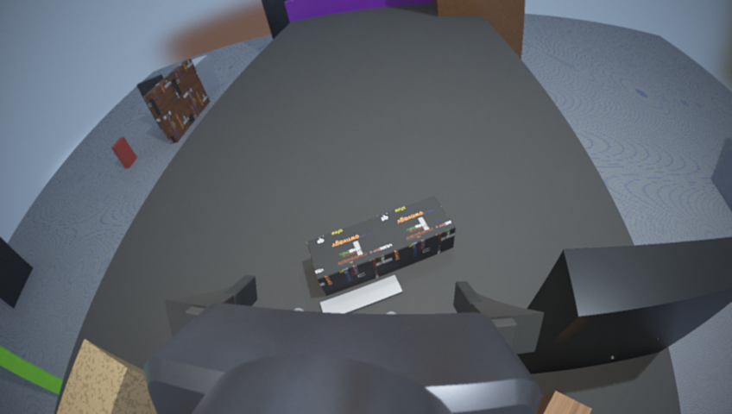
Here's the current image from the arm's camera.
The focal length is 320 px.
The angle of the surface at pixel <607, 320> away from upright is 0°.
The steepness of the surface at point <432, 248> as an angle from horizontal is 90°.
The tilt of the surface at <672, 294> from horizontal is 0°.
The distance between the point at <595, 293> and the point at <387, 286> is 231 mm.
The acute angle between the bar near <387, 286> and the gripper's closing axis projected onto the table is 21°.
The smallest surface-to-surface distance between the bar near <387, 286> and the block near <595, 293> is 127 mm.
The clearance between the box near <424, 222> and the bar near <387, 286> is 7 mm.
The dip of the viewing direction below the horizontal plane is 47°.
